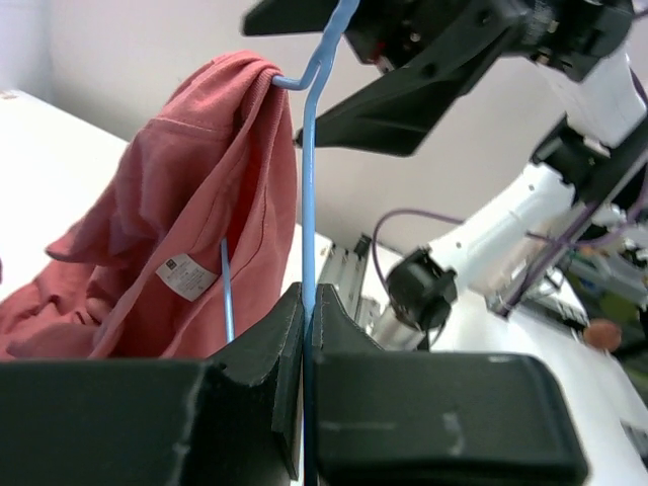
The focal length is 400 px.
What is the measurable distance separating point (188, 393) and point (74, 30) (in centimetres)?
98.8

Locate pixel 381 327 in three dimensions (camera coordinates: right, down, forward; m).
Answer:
(0.078, 0.113, 0.564)

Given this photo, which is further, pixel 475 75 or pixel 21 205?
pixel 21 205

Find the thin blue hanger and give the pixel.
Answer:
[309, 203]

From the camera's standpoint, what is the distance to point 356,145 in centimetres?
24.4

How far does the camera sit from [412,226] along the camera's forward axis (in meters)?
0.832

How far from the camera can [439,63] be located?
0.207 m

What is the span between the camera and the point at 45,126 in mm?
714

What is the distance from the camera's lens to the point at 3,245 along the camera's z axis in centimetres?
45.9

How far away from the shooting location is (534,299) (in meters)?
0.962

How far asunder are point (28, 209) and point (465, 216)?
732 millimetres

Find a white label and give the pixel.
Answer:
(185, 275)

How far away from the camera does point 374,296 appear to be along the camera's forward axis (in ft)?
2.285

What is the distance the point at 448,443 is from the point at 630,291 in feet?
5.189

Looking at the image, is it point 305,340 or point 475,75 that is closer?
point 305,340

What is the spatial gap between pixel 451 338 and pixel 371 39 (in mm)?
534

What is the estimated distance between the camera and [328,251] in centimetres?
75.7

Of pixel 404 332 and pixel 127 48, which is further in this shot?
pixel 127 48

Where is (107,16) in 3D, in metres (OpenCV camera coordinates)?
(-0.418, -0.443, 0.747)
